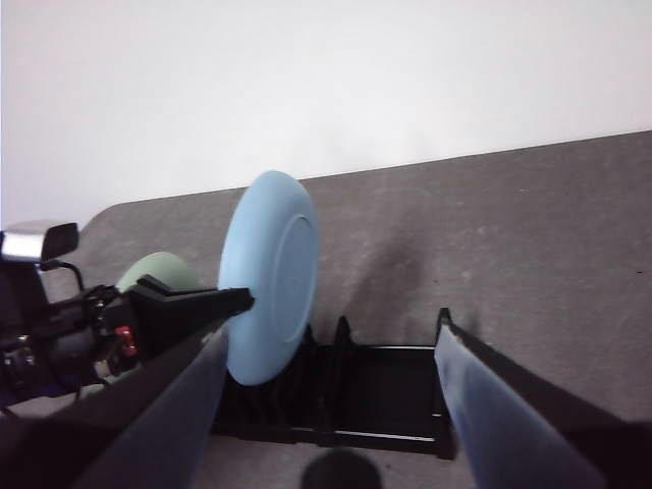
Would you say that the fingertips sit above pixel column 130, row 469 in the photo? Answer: yes
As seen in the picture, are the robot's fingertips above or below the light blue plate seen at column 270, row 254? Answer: below
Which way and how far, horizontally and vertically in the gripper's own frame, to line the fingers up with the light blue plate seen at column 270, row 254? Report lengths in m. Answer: left: 0.051 m, then down: 0.071 m
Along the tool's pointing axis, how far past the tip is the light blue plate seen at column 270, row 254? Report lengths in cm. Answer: 23.0 cm
